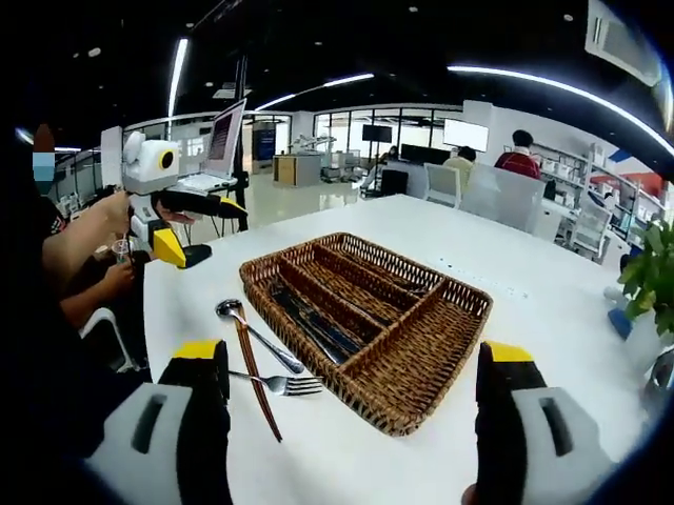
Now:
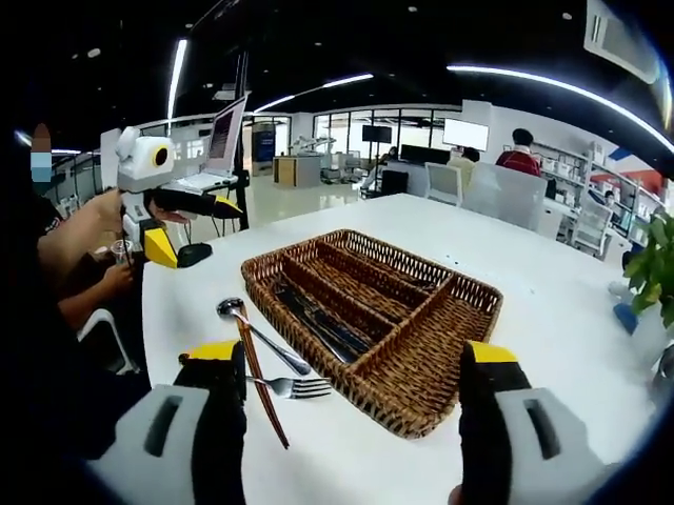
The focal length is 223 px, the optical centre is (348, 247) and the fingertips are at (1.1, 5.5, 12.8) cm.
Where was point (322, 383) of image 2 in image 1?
[314, 382]
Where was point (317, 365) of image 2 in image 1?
[310, 364]
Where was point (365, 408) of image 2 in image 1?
[354, 406]
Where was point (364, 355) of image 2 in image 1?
[354, 356]
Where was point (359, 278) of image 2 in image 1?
[353, 280]
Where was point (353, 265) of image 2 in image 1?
[347, 268]
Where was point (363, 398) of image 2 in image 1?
[351, 396]
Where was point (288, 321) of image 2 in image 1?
[283, 322]
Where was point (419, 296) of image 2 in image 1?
[410, 299]
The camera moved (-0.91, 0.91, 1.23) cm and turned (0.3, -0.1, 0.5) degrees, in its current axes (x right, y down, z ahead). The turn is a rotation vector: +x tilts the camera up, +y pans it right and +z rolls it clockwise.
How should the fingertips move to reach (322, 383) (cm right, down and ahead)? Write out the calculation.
Same point in image 1: (314, 382)
Lens distortion: too large to triangulate
Depth ≈ 21.0 cm
Right of the camera ≈ -2.8 cm
Down from the camera ≈ 15.0 cm
From the fingertips = (right, down, depth) − fingertips = (-2.8, 15.0, 21.0) − (1.1, 5.5, 12.8) = (-3.9, 9.5, 8.2) cm
Would closing now pinch that exact spot? no
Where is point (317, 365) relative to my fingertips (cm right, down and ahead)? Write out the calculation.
Same point in image 1: (310, 364)
Lens distortion: too large to triangulate
Depth ≈ 21.7 cm
Right of the camera ≈ -3.4 cm
Down from the camera ≈ 12.9 cm
From the fingertips = (right, down, depth) − fingertips = (-3.4, 12.9, 21.7) − (1.1, 5.5, 12.8) = (-4.5, 7.4, 8.9) cm
Would closing now pinch that exact spot? no
